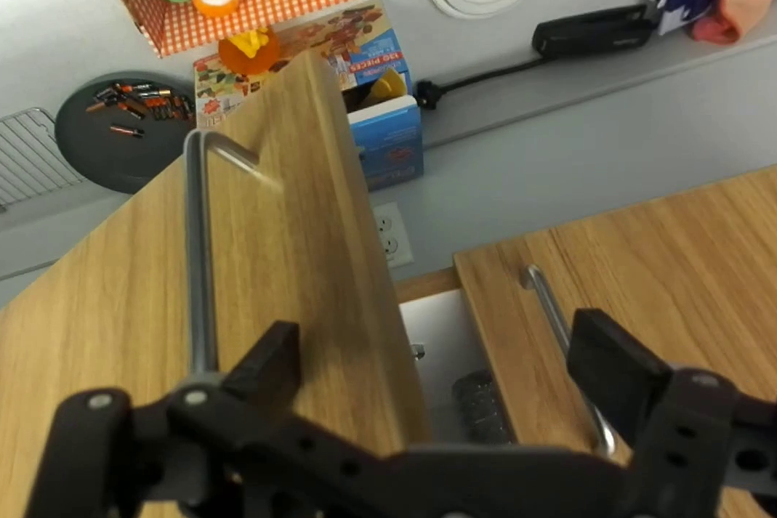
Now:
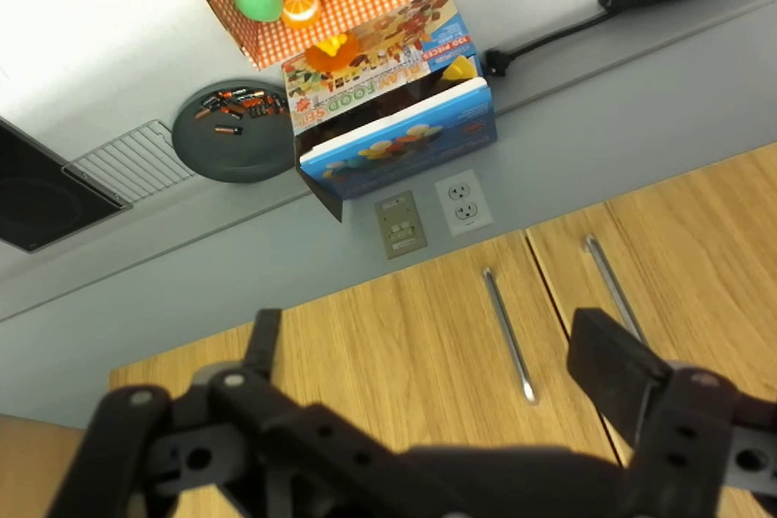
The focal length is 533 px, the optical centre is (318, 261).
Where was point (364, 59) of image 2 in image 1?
[285, 65]
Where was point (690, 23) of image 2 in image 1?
[618, 78]
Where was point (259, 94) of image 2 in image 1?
[165, 93]
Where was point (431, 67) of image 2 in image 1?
[358, 79]
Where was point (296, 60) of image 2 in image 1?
[210, 59]
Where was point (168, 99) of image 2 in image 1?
[54, 85]
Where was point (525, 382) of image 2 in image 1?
hidden
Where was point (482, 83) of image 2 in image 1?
[411, 102]
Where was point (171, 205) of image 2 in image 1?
[54, 214]
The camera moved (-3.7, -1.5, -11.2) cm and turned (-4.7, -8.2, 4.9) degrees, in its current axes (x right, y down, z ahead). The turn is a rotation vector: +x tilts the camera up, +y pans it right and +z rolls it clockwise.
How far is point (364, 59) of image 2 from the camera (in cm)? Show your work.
Match in image 1: (285, 65)
Lens distortion: small
Without the rotation = (285, 65) rotated by (4.7, 8.2, -4.9) degrees = (342, 14)
Shift in y = 14 - 59 = -45 px
Pixels from centre = 14 - 261 = -247 px
Depth = (focal length * move down - pixels from centre * move ahead) / shift = (533 * (-1.5) - (-247) * (-11.2)) / (-45) = (-799.5 - 2766.4) / (-45) = -3565.9 / (-45) = 79.2 cm
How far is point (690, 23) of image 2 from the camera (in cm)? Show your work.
Match in image 1: (618, 78)
Lens distortion: small
Without the rotation = (618, 78) rotated by (4.7, 8.2, -4.9) degrees = (720, -26)
Shift in y = -26 - 23 = -49 px
Pixels from centre = -26 - 261 = -287 px
Depth = (focal length * move down - pixels from centre * move ahead) / shift = (533 * (-1.5) - (-287) * (-11.2)) / (-49) = (-799.5 - 3214.4) / (-49) = -4013.9 / (-49) = 81.9 cm
